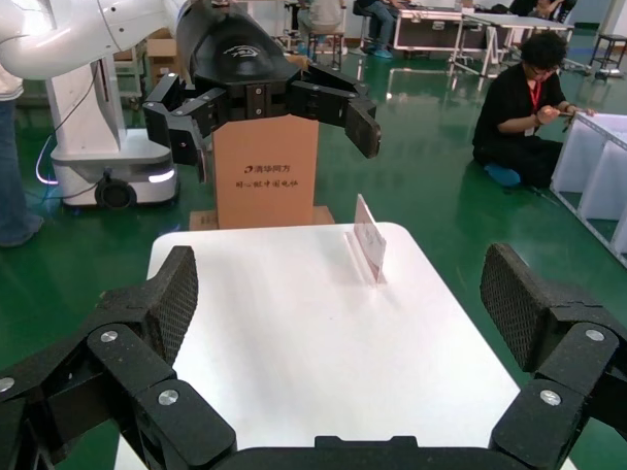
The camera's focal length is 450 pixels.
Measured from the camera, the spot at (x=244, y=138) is 5.7 feet away.
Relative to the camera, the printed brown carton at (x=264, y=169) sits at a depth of 6.0 feet.
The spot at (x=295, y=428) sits 2.0 feet from the camera.
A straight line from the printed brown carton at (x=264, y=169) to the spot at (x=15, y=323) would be 3.8 feet long.
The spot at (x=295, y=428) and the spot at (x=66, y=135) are 7.6 feet apart.
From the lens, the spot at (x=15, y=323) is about 5.8 feet away.
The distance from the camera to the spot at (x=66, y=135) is 7.8 feet.
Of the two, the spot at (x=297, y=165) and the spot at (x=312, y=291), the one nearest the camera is the spot at (x=312, y=291).
